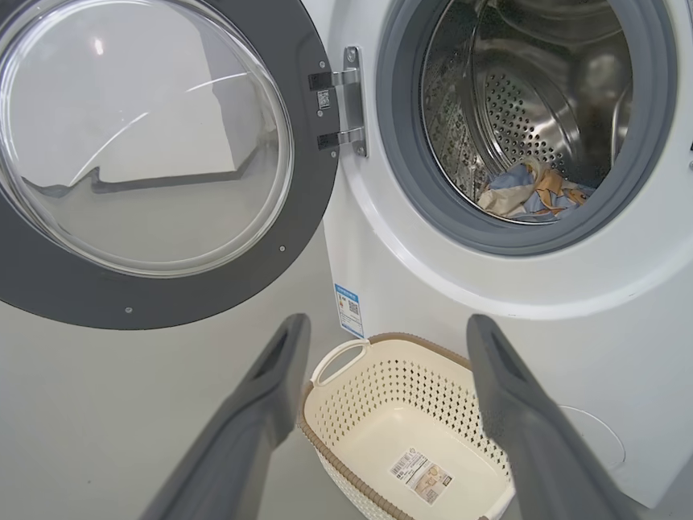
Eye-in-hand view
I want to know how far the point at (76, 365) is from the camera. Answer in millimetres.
813 millimetres.

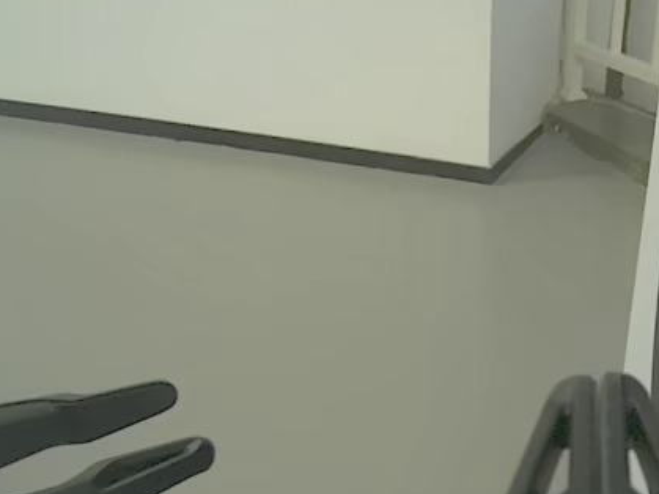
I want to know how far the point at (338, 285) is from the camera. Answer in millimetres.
1242 millimetres.

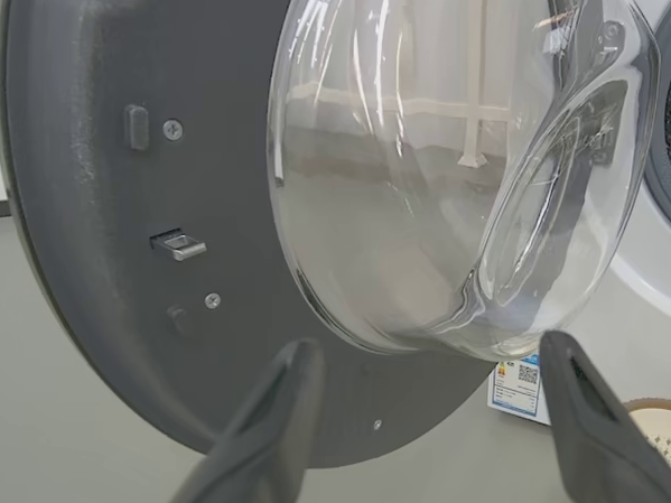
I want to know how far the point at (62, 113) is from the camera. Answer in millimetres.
193 millimetres.

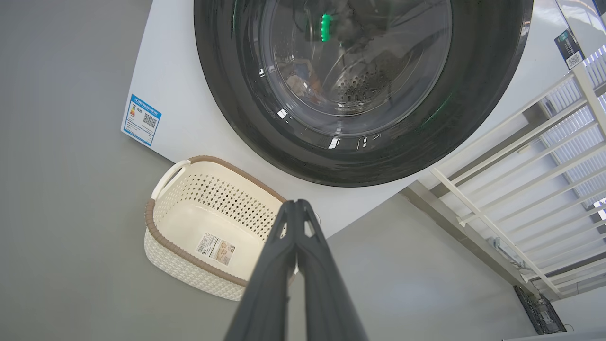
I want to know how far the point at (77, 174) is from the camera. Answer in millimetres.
417 millimetres.

